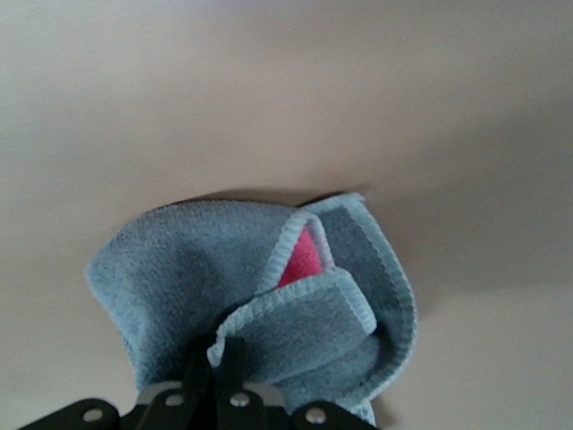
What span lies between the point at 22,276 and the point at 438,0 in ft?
0.65

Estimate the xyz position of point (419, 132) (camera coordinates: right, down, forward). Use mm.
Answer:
(45, -28, 161)

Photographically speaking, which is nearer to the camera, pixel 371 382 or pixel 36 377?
pixel 371 382

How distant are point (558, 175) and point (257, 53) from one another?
112mm

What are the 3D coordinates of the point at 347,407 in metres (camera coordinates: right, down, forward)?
(0.023, 0.074, 0.182)

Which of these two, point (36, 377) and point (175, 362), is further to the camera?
point (36, 377)

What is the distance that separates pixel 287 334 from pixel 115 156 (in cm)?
9.0

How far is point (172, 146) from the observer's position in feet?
0.55

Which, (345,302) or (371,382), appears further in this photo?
(371,382)

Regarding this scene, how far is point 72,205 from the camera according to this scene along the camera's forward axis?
0.18 metres

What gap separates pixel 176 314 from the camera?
15.2 cm

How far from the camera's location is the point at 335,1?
0.462 ft

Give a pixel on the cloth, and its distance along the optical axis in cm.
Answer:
(262, 297), 15.3 cm

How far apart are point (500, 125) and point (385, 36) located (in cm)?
4.9

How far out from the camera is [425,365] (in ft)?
0.70

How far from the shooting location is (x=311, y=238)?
167 millimetres

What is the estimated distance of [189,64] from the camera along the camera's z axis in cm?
15.2

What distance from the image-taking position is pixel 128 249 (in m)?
0.17
